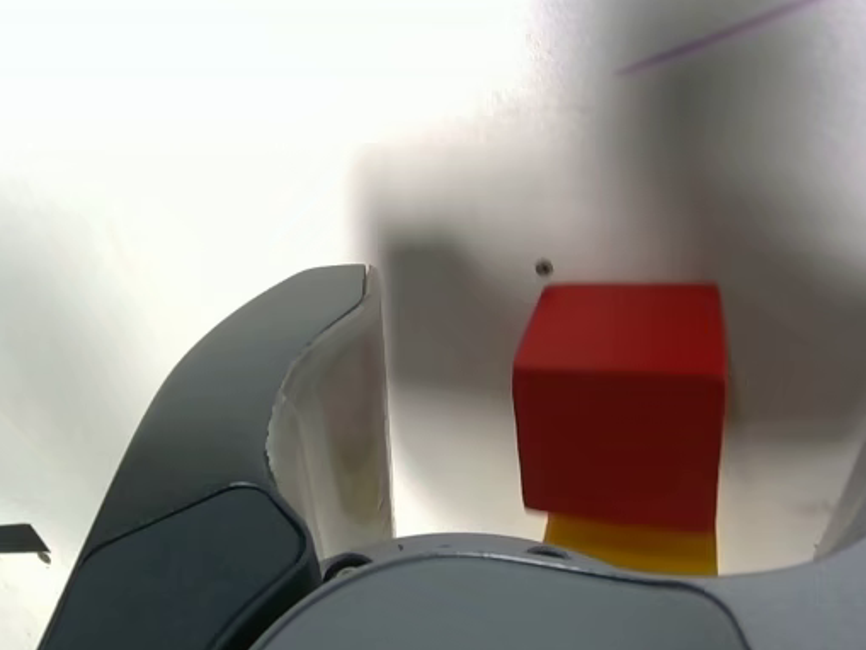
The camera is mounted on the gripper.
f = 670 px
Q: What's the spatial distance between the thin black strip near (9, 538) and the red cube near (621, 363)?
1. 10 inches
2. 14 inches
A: 2.
